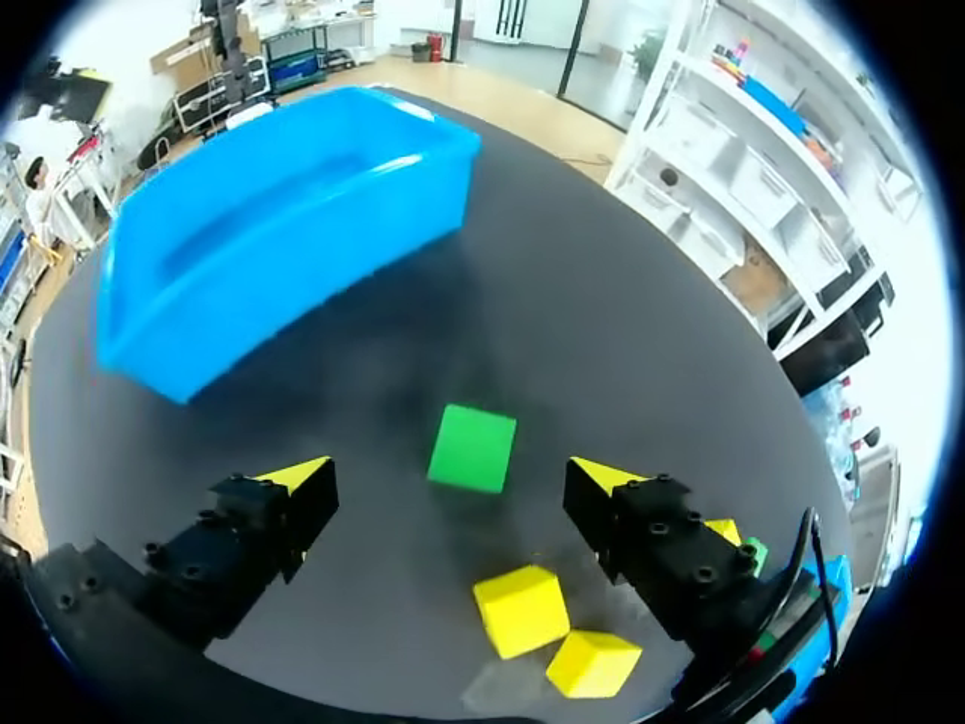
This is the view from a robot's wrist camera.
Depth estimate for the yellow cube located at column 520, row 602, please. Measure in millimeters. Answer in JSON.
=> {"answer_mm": 88}
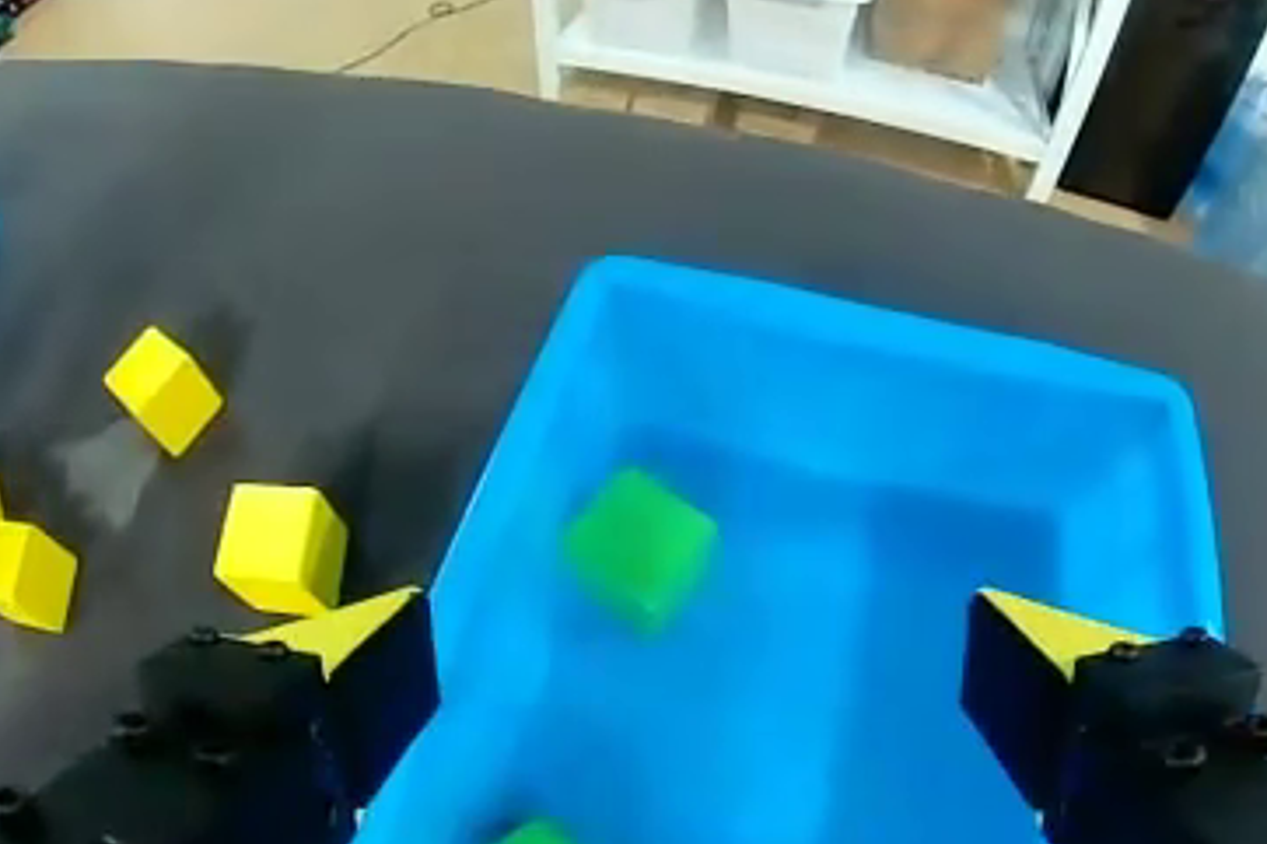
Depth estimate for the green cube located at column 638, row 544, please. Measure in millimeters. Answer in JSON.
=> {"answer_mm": 185}
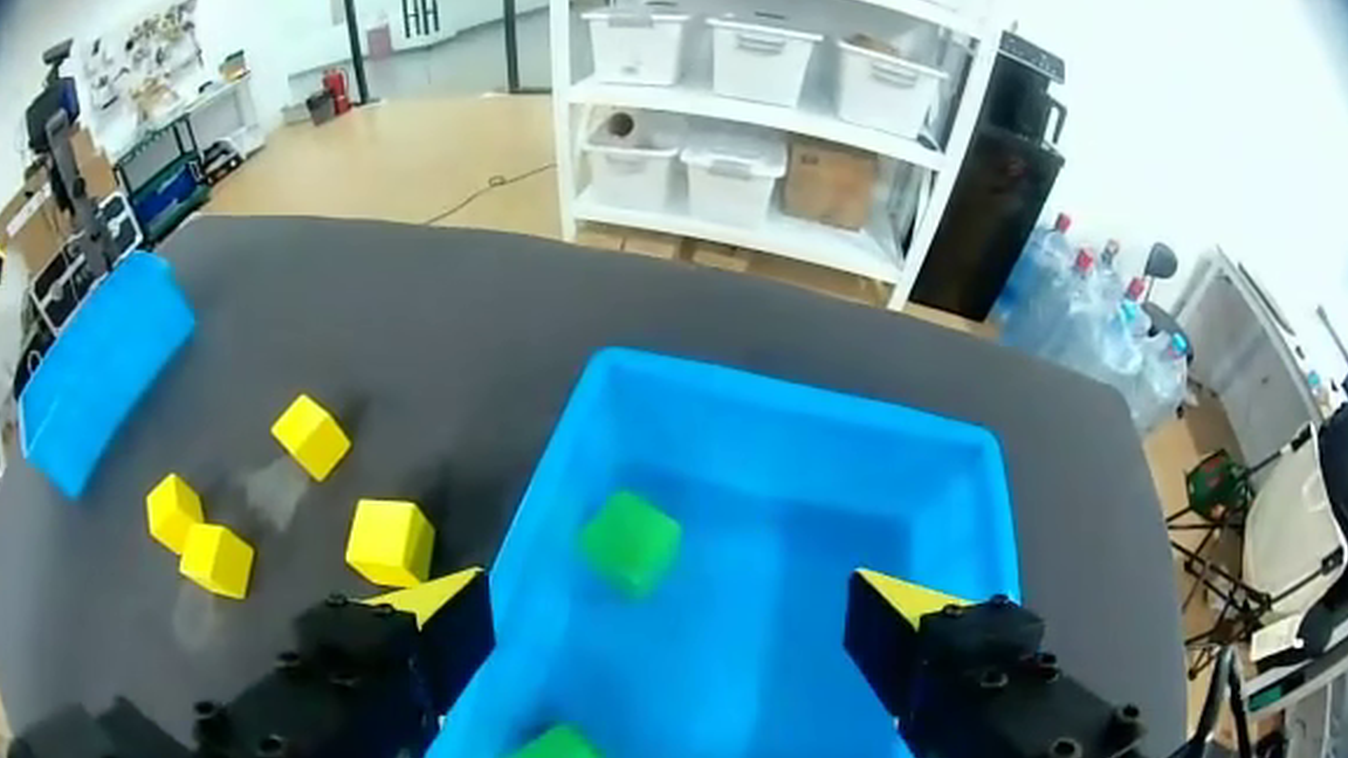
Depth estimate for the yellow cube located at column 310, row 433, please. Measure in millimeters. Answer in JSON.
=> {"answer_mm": 202}
